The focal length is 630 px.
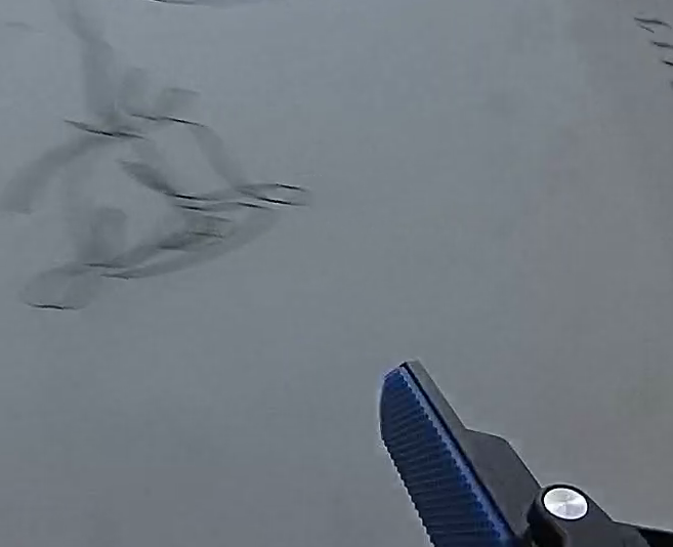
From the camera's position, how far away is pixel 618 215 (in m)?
0.204

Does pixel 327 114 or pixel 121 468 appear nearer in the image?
pixel 121 468

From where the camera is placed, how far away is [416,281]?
0.612 feet

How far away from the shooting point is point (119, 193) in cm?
19.5

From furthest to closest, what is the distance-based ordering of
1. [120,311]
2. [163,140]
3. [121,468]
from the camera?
[163,140]
[120,311]
[121,468]

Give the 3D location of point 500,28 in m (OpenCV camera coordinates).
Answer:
(0.075, -0.100, 0.250)

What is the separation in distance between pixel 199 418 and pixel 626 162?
0.174 metres

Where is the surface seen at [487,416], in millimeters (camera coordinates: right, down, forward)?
(43, 39, 168)

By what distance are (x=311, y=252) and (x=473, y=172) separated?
0.210ft

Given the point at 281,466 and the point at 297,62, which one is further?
the point at 297,62

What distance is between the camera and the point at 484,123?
0.721 feet

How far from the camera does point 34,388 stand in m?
0.160

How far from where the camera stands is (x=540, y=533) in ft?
0.252

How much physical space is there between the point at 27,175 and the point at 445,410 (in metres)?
0.166

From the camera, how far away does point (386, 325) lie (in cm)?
17.9

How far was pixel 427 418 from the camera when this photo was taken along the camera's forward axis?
0.330ft

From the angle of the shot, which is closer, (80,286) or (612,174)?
(80,286)

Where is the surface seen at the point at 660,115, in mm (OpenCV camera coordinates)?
(138, -59, 231)

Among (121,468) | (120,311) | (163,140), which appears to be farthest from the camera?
(163,140)

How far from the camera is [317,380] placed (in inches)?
6.67

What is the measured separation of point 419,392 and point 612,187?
14.2cm

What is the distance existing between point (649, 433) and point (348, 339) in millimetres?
97

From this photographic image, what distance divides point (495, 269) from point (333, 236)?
51mm
